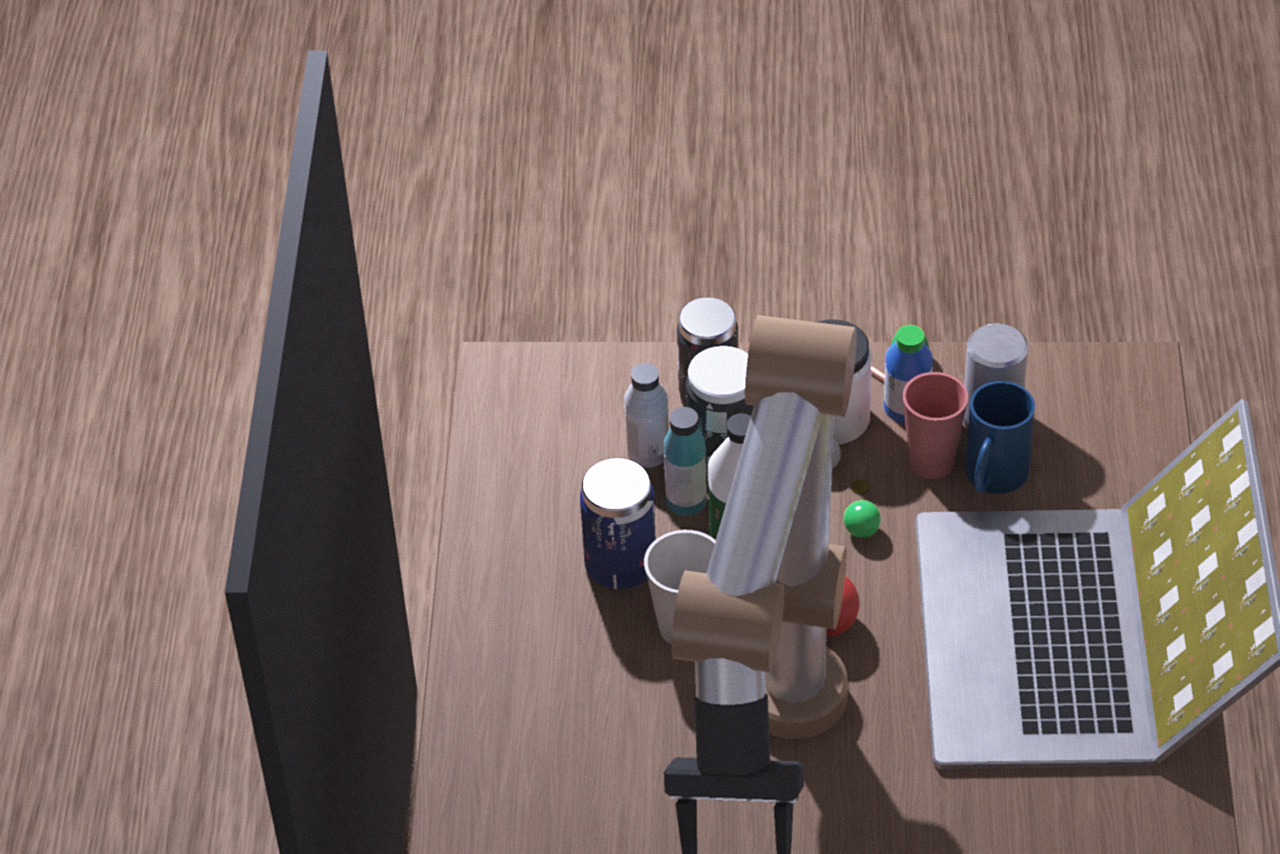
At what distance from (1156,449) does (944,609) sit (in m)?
0.336

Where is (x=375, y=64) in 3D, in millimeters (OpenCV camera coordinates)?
(-417, -572, 4876)

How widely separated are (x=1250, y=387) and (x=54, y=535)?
1682mm

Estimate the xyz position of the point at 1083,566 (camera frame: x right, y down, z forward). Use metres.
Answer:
(0.469, 0.147, 3.265)

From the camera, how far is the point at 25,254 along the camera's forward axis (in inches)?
181.74

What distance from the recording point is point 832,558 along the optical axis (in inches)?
118.19

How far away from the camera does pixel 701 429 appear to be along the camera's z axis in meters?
3.317

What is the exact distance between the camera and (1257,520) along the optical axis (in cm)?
308.7

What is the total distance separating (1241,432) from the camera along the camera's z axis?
3167mm

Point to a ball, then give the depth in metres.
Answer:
[862, 519], 3.290 metres

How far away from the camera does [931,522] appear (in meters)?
3.314

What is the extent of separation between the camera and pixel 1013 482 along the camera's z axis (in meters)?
3.344

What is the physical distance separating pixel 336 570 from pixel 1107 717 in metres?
0.827

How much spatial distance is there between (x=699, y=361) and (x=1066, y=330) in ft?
4.160

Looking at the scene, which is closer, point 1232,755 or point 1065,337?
point 1232,755

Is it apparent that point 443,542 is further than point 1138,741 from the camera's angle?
Yes

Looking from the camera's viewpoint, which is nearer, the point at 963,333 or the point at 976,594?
the point at 976,594

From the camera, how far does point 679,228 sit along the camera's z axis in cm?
460.9
